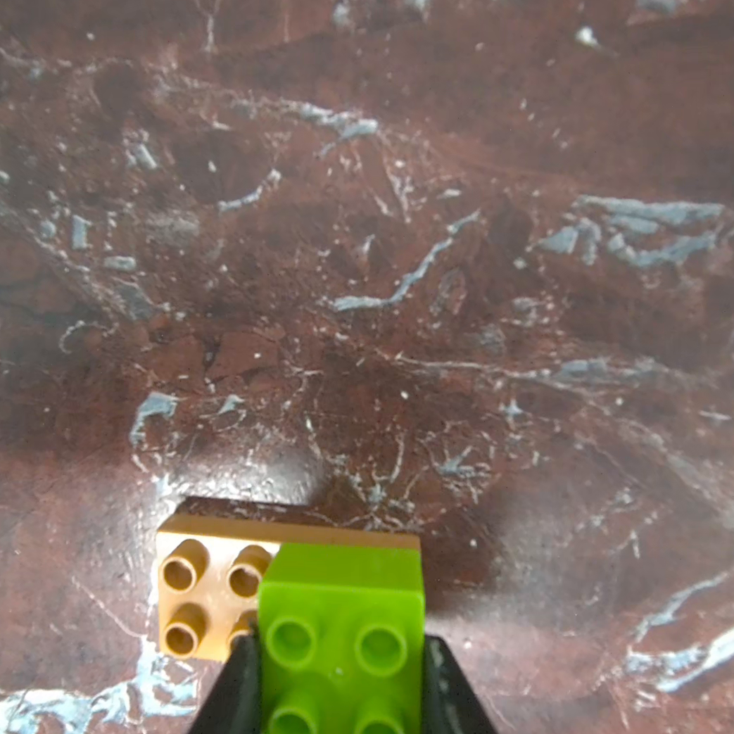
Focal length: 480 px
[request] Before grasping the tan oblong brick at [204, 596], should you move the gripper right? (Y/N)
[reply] N
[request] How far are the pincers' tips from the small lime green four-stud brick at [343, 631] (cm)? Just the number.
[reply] 1.1
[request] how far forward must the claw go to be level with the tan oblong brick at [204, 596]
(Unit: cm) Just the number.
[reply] 2.0
